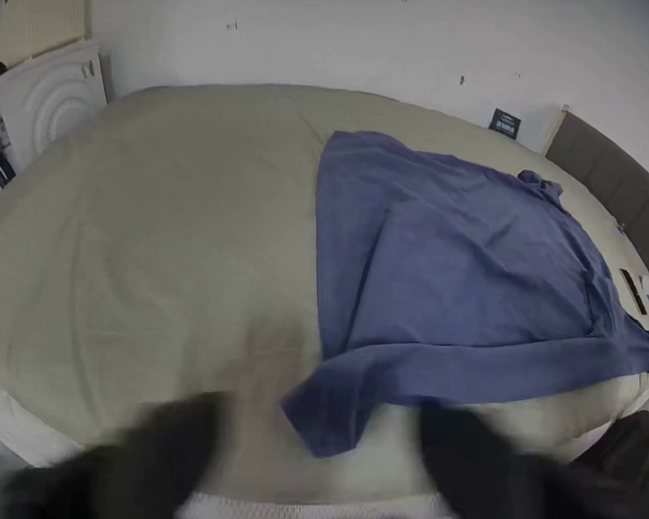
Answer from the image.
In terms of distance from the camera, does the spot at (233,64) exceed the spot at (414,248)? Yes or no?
yes
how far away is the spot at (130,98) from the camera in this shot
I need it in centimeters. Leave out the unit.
71.9
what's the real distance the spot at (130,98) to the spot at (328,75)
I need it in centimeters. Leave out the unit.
80.6
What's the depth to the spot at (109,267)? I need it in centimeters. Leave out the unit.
20.0
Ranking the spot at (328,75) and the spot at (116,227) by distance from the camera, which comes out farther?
spot at (328,75)
